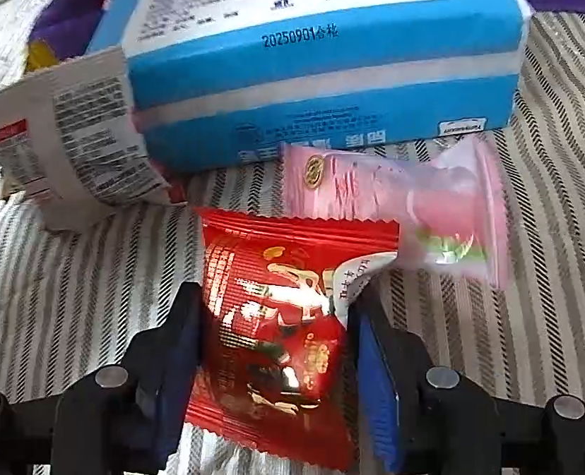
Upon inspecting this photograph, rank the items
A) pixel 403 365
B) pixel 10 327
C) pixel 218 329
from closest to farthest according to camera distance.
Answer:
pixel 403 365 < pixel 218 329 < pixel 10 327

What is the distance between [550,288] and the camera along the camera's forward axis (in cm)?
12.1

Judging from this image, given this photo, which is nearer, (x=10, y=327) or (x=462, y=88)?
(x=462, y=88)

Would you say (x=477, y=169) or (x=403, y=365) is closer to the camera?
(x=403, y=365)

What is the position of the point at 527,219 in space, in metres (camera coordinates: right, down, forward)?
(0.079, -0.004, 0.132)

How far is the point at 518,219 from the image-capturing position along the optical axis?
5.24 inches

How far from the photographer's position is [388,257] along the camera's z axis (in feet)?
0.340

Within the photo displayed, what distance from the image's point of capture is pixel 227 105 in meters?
0.140

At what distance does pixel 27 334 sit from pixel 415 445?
15.5cm

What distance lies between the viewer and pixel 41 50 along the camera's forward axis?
0.133 m

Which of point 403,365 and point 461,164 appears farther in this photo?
point 461,164

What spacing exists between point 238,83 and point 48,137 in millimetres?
66

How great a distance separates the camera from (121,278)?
0.513 feet

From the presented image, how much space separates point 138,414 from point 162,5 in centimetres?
13.7

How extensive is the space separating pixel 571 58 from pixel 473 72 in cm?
8.7

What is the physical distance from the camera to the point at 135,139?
133 millimetres

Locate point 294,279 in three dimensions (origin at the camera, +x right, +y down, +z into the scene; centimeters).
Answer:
(0.1, 1.0, 10.4)

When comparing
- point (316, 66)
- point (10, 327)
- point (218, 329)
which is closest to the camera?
point (218, 329)

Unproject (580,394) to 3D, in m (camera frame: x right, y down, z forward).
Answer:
(0.086, 0.050, 0.104)

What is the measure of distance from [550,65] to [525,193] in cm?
7.6

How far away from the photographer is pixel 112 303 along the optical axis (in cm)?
15.2

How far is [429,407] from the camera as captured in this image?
76 millimetres
